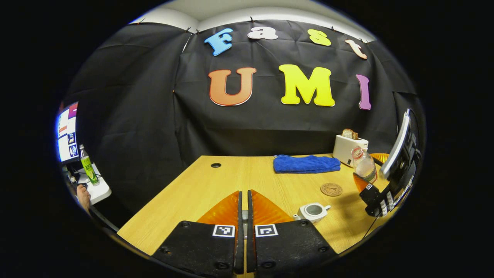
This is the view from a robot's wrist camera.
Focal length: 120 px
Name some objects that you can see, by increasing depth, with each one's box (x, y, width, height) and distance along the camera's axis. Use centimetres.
1. white mug: [293, 203, 38, 21]; 20.2 cm
2. round wooden coaster: [321, 183, 21, 14]; 32.5 cm
3. white toaster: [333, 135, 36, 32]; 51.7 cm
4. blue towel: [274, 155, 67, 18]; 53.4 cm
5. yellow letter: [279, 64, 56, 42]; 54.9 cm
6. orange letter: [208, 68, 49, 38]; 67.4 cm

